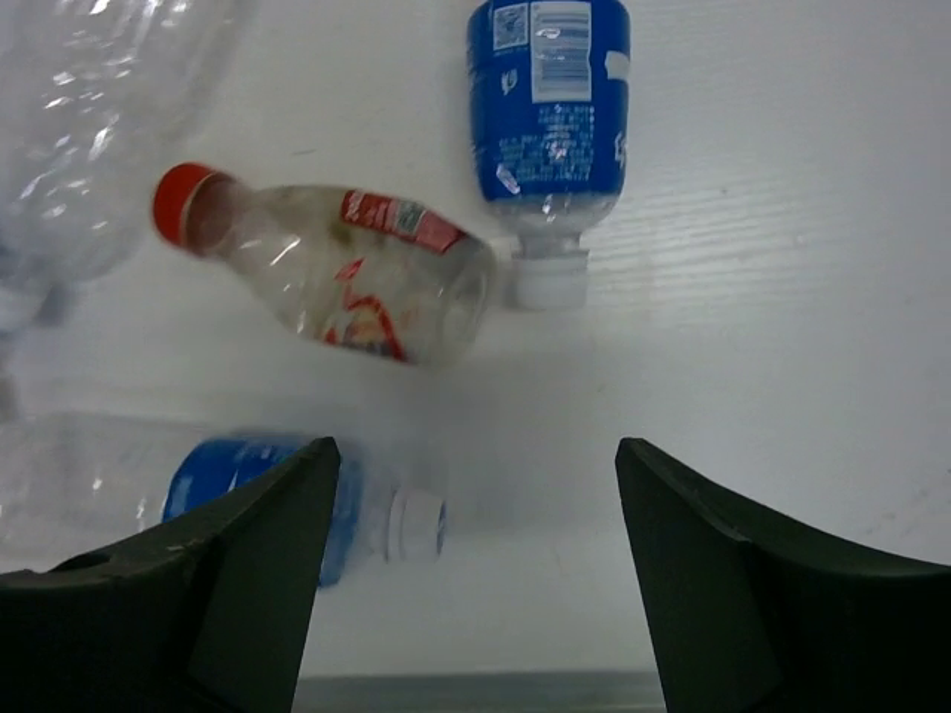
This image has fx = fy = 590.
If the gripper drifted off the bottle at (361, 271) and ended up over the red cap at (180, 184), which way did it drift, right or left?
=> left
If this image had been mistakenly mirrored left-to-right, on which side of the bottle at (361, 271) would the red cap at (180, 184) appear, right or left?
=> right
